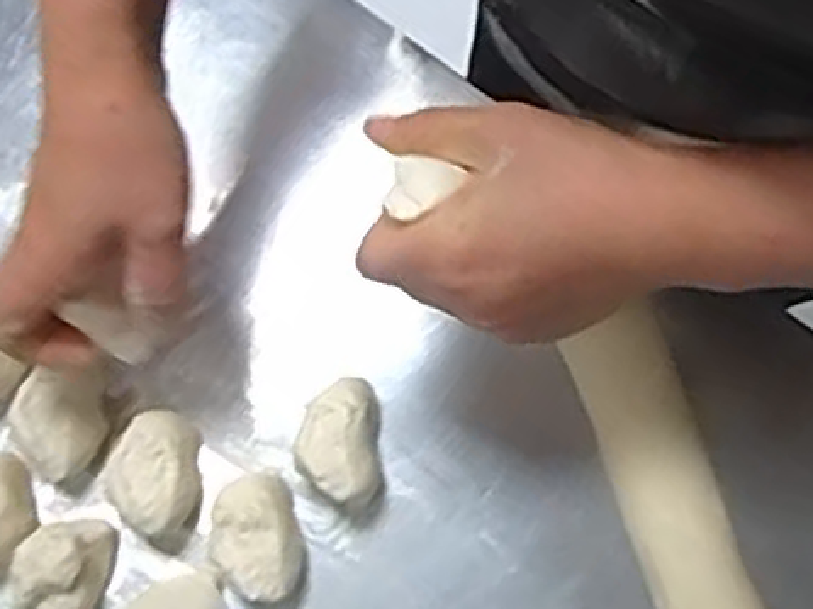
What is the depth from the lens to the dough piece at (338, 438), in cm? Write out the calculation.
Edges: (346, 376), (353, 516)
Real span across the line of sight: about 6.4 cm
Apparent span = sqrt((353 - 346)^2 + (516 - 376)^2) = 140 px
Focal length: about 1120 px
Distance from the camera = focal length * real span / apparent span = 1120 * 6.4 / 140 = 51.2 cm
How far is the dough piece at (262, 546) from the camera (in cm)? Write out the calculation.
Edges: (256, 470), (256, 605)
Real span across the line of sight: about 6.2 cm
Apparent span = 605 - 470 = 135 px
Distance from the camera = focal length * real span / apparent span = 1120 * 6.2 / 135 = 51.4 cm
